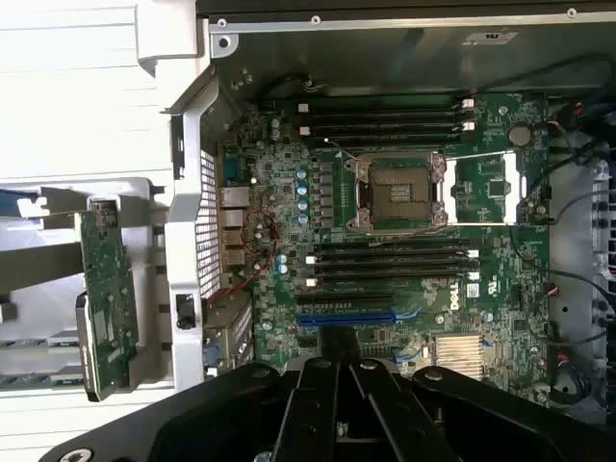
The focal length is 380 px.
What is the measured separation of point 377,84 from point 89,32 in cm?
29.6

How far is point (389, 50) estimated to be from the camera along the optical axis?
25.6 centimetres

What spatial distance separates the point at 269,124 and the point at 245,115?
0.080 ft

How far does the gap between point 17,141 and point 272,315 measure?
314 millimetres

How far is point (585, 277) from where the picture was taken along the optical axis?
35.7 cm

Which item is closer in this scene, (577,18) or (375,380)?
(375,380)

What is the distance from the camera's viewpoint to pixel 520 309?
36.1cm

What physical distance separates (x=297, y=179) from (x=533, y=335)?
271 mm

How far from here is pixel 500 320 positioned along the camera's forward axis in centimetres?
36.3

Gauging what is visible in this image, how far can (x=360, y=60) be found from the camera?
0.273 meters

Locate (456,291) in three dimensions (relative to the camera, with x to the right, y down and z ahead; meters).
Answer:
(0.143, 0.053, 0.362)

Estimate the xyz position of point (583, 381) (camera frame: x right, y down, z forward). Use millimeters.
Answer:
(266, 141, 360)

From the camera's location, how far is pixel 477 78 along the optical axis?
316mm

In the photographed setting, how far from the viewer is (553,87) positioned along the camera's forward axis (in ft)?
1.108

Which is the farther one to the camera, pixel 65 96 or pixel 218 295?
pixel 65 96

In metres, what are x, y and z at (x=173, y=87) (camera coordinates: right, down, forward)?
(-0.074, -0.082, 0.208)

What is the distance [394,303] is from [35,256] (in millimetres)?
311

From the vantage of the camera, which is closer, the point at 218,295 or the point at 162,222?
the point at 218,295

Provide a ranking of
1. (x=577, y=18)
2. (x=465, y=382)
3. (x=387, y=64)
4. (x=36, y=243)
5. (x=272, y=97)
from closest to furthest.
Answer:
(x=465, y=382), (x=577, y=18), (x=387, y=64), (x=272, y=97), (x=36, y=243)

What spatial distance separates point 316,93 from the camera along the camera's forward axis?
34.6cm

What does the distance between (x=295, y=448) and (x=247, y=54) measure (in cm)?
23.5

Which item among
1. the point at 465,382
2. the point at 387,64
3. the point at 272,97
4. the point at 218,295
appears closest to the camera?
the point at 465,382

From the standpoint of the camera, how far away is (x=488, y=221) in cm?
35.8
